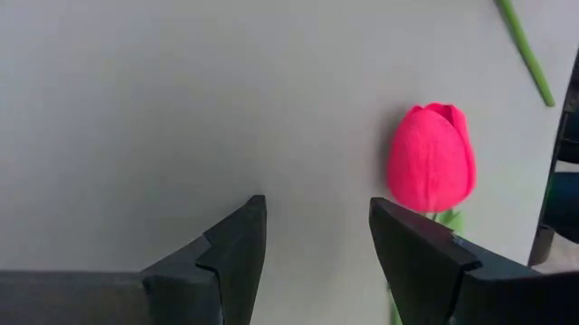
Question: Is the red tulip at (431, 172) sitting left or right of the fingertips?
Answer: right

